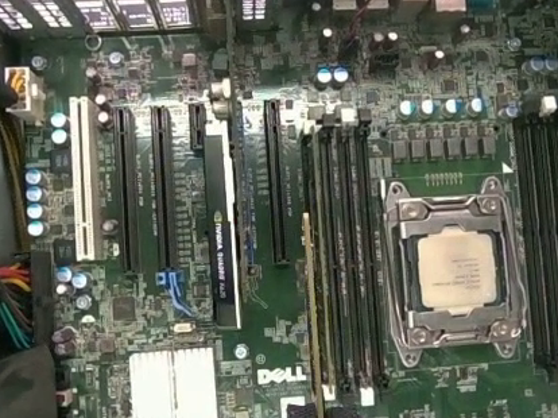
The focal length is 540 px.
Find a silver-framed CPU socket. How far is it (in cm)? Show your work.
Pixel: (454, 274)
Opposite edges: (448, 195), (460, 344)
Span in the image = √((460 − 448)² + (344 − 195)²) = 149 px
Physical span ≈ 8.3 cm
Depth = focal length × physical span ÷ span in the image = 540 × 8.3 ÷ 149 = 30.1 cm
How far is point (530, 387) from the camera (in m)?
0.301
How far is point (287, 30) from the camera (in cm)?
30.3
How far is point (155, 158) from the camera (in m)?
0.290
